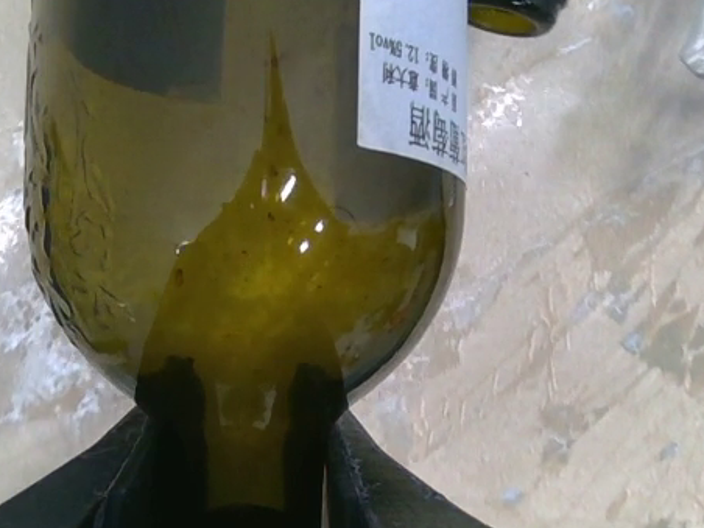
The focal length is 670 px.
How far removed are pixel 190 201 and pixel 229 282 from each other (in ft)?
0.040

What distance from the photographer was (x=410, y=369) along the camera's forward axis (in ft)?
0.801

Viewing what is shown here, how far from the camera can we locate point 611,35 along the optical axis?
23.6cm

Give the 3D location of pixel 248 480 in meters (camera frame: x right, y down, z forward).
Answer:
(-0.016, 0.033, 0.100)

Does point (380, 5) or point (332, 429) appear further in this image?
point (332, 429)

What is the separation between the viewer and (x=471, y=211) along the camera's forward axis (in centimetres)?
23.6

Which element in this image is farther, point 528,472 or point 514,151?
point 528,472

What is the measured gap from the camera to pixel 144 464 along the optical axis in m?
0.100

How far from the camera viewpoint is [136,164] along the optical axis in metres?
0.088

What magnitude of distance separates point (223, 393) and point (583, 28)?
19.1 cm

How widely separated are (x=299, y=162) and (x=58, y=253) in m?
0.039

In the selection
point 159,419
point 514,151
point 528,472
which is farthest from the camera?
point 528,472

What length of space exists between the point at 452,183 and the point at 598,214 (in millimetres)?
164

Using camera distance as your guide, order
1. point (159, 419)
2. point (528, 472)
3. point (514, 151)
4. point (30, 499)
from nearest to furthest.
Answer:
point (30, 499)
point (159, 419)
point (514, 151)
point (528, 472)

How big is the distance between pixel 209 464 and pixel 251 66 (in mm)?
58

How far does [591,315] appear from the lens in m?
0.258

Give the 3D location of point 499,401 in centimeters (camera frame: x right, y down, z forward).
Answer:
(5.5, 5.2, 25.7)

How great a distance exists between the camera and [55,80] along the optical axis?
9.2 centimetres

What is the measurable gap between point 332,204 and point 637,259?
0.199 meters

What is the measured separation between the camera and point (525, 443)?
0.264 metres

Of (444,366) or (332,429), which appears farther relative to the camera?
(444,366)

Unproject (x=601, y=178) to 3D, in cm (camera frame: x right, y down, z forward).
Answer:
(8.7, -3.0, 24.7)

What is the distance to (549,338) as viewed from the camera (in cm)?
25.6
